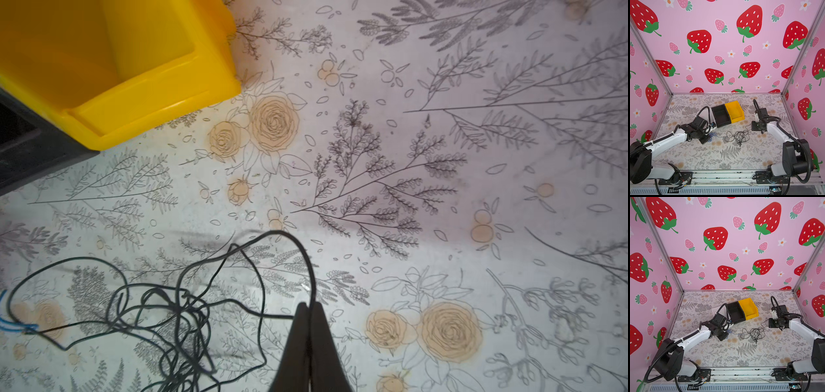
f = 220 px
Give the 3D distance separating point (448, 159) and point (529, 80). (in inches)
2.4
Could you figure out which of point (237, 351) and point (469, 315) is farther away?
point (237, 351)
How long would a straight line from point (317, 343) to point (349, 132) be, in inches?
4.8
I want to know how far point (448, 159) is from the camera. (in inches)
5.6
How far into the scene is point (317, 343), counting from the camera, in inches?
2.7
